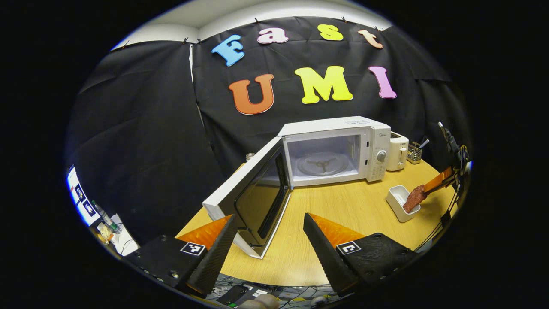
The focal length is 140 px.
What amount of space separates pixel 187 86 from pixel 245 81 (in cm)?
40.5

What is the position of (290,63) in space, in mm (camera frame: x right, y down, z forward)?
(110, -664, 664)

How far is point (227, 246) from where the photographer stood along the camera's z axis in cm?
9.7

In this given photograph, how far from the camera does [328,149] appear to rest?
61.6 centimetres

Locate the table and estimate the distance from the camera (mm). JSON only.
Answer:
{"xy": [343, 210], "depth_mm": 339}

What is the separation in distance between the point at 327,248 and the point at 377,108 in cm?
97.3

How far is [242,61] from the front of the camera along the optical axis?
0.683m

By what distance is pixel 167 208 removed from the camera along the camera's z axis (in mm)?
600

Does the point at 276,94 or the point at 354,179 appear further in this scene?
the point at 276,94

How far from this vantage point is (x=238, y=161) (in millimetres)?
936

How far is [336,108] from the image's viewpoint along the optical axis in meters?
0.731

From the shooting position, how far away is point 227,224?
0.115m

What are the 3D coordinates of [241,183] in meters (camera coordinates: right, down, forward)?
(-0.049, 0.047, 0.207)

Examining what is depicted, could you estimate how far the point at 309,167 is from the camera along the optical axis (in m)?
0.552

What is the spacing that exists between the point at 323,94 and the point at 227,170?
2.889ft

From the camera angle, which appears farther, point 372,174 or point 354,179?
point 354,179

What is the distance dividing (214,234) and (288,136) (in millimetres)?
370

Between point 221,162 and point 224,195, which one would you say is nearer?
point 224,195
